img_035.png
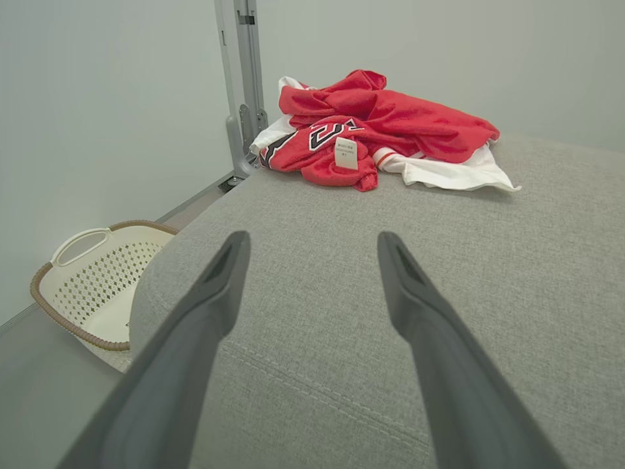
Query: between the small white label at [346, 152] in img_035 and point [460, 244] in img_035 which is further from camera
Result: the small white label at [346, 152] in img_035
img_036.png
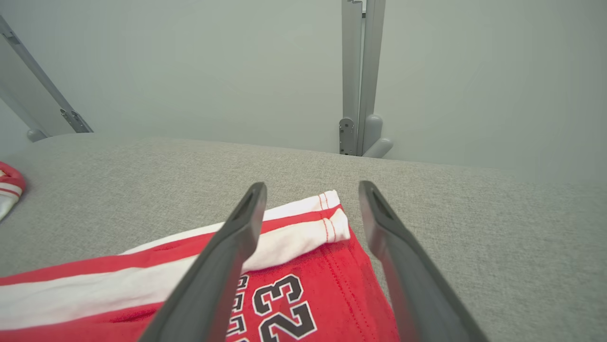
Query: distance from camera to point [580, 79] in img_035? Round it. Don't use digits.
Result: twenty-three inches
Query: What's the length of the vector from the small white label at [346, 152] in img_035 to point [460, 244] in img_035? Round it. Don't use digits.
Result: five inches
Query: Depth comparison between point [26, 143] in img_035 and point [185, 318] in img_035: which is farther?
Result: point [26, 143] in img_035
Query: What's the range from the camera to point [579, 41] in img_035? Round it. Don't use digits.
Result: twenty-one inches
